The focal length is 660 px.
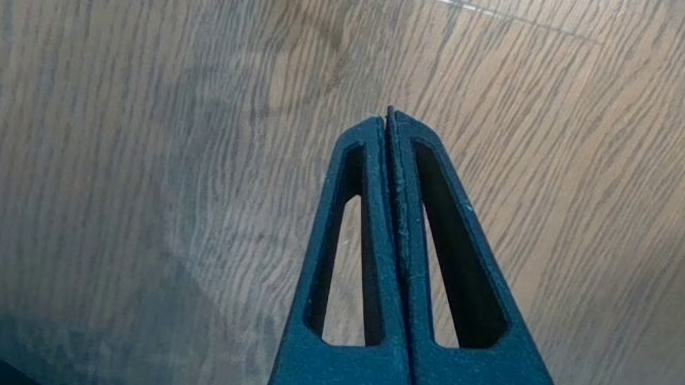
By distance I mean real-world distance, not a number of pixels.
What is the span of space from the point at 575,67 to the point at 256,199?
226 mm

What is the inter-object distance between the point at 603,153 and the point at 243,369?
30.5cm

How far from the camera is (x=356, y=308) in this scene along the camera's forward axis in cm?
48.6

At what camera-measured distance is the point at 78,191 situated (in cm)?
45.4

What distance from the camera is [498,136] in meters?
0.43

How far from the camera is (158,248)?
0.47 m

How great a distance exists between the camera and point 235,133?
43.6 centimetres

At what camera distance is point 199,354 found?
506 millimetres

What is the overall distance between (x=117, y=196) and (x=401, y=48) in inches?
8.59

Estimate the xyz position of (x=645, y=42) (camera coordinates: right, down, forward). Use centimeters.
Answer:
(18.7, -9.3, 40.6)

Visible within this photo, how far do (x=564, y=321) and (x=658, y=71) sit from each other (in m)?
0.19

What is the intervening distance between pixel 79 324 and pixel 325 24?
291 mm

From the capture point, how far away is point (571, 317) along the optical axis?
0.49 m

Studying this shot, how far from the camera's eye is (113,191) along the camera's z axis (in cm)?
45.4

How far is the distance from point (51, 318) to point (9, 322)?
0.03 m

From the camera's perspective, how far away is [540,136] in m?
0.43

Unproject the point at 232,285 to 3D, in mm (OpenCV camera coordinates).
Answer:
(-80, 67, 482)

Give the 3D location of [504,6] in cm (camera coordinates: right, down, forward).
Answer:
(9.8, -11.4, 39.9)
